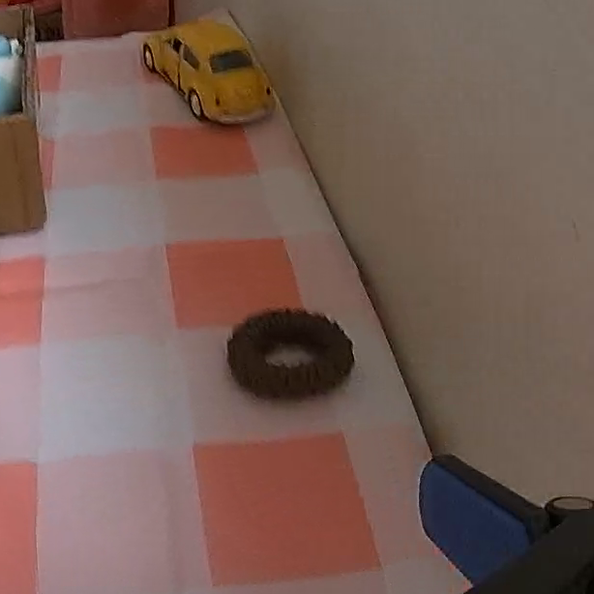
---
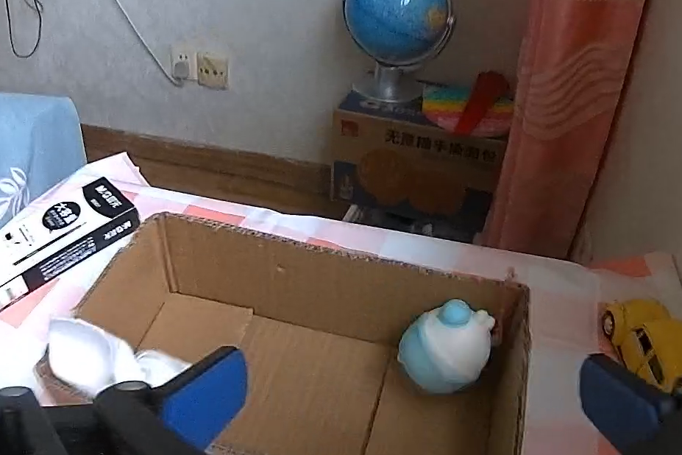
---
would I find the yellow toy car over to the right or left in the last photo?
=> Right.
